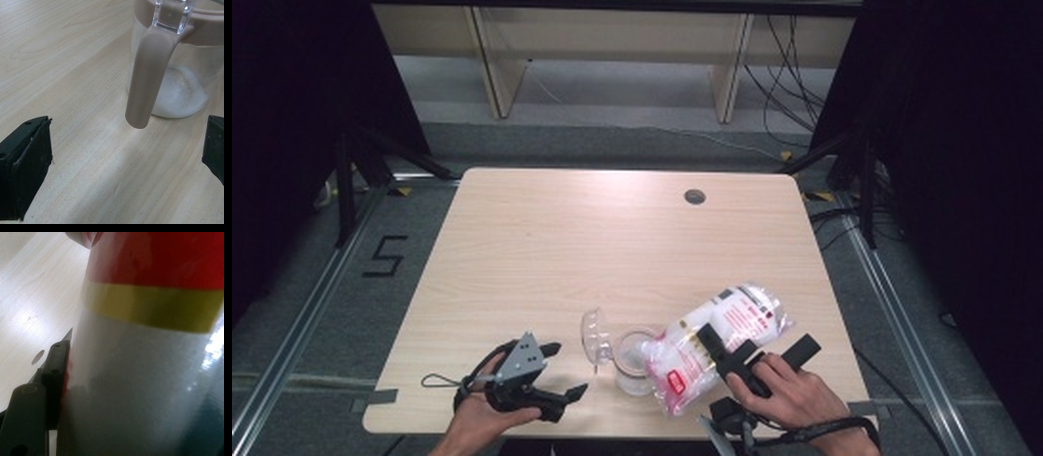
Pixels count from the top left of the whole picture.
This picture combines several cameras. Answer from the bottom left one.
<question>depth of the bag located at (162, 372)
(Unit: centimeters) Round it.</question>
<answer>Looks like 6 centimeters.</answer>
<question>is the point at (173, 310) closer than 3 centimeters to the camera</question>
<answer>No</answer>
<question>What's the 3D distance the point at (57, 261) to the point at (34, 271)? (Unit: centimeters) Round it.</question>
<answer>My estimate is 5 centimeters.</answer>
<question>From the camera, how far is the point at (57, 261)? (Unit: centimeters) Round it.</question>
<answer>31 centimeters or so.</answer>
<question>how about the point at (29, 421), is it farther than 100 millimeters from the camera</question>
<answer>No</answer>
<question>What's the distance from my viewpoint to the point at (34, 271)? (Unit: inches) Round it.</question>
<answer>It's about 11 inches away.</answer>
